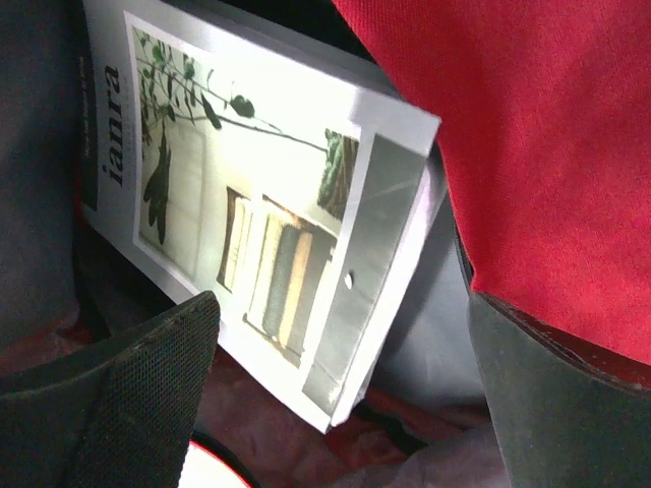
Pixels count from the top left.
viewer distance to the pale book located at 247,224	21.0 cm
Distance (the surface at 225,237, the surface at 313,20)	10.9 cm
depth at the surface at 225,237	22.3 cm
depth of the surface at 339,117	16.2 cm
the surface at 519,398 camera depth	10.5 cm
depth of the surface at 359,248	17.5 cm
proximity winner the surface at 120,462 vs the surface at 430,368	The surface at 120,462
